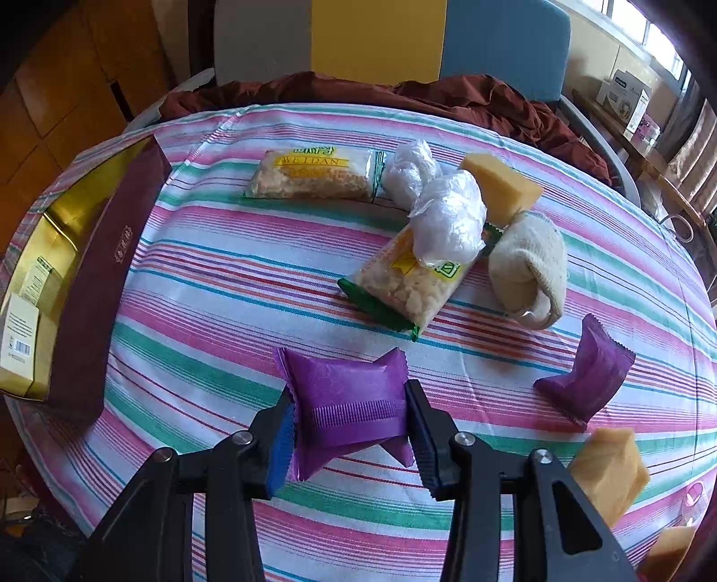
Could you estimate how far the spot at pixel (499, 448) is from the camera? 126 mm
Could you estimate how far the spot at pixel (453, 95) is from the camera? 327 mm
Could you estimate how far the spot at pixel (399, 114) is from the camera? 268 mm
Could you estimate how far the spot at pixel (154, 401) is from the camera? 133 mm
